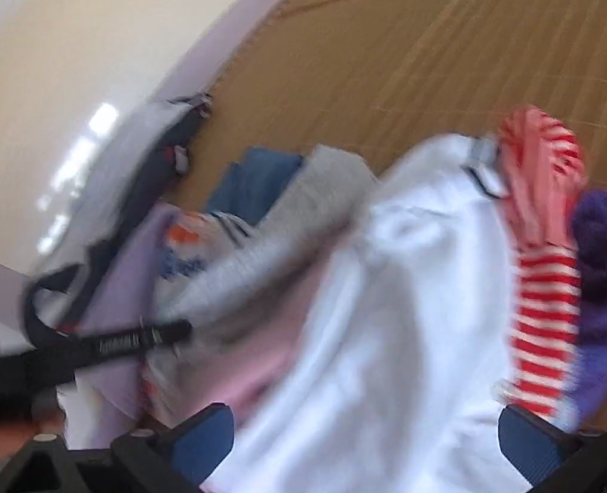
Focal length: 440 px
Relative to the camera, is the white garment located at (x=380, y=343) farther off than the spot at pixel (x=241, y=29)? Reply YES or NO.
NO
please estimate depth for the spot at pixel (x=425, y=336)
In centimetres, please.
~19.1 cm
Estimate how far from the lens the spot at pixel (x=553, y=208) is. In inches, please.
~8.3 in
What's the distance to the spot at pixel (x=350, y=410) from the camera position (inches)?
~8.1 in
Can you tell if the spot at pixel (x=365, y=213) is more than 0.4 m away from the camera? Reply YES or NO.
NO
